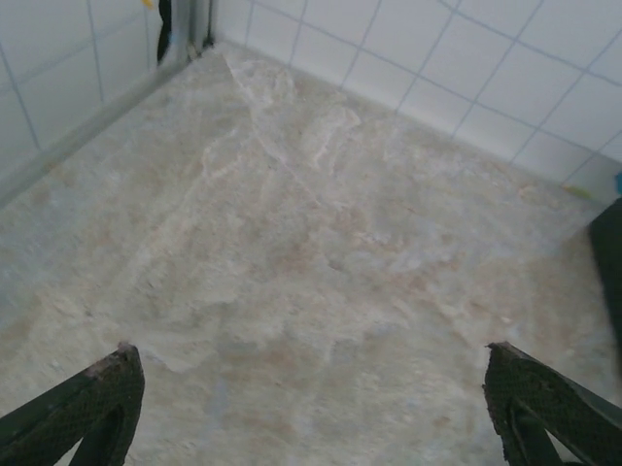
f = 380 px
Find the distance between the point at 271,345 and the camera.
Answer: In this image, the depth of the point at 271,345 is roughly 9.3 inches.
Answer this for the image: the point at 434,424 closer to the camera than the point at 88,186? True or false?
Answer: true
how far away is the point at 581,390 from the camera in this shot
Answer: The point at 581,390 lies at roughly 2.7 inches from the camera.
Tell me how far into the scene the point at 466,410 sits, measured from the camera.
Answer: From where the picture was taken, the point at 466,410 is about 9.5 inches away.
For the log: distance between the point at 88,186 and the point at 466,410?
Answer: Between the point at 88,186 and the point at 466,410, the distance is 11.8 inches.
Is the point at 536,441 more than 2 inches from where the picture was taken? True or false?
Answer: true
